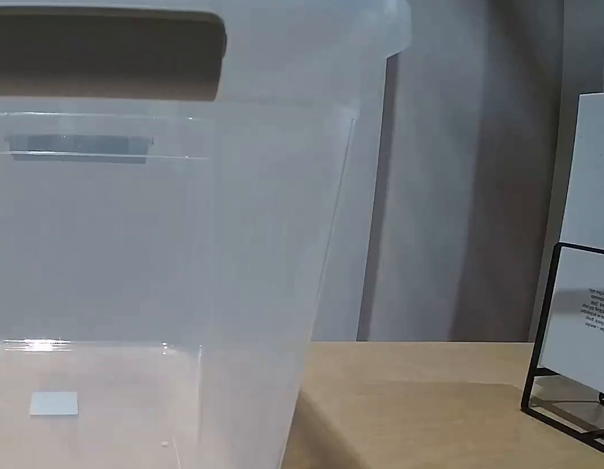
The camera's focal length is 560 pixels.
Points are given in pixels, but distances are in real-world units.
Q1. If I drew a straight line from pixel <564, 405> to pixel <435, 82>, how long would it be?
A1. 1.50 m

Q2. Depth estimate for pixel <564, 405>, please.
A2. 0.51 m

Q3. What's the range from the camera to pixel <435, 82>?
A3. 1.87 m

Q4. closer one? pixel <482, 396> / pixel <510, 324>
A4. pixel <482, 396>

